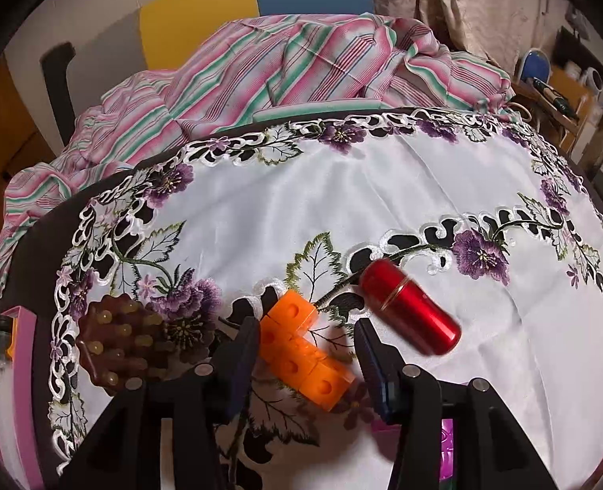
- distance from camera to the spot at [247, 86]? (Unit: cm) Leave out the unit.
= 39.2
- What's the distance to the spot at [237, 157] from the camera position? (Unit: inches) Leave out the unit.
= 9.3
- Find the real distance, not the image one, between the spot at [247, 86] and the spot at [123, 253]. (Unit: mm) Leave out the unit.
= 382
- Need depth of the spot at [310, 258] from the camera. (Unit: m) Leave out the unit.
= 0.169
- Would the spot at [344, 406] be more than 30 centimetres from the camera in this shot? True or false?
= false
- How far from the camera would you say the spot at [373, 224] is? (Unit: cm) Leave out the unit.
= 18.1
